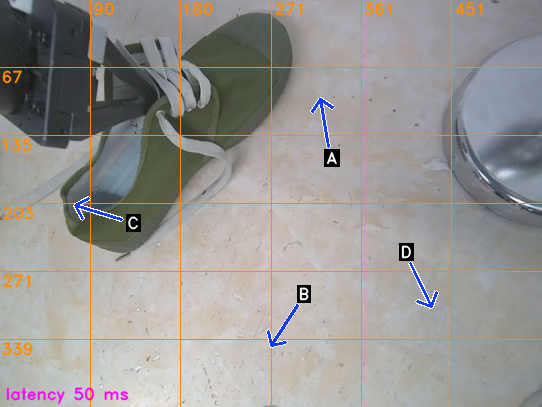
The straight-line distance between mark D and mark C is 31 centimetres.
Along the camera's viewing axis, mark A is 32 centimetres out.
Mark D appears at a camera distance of 26 centimetres.
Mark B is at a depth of 27 centimetres.
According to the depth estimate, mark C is 25 centimetres from the camera.
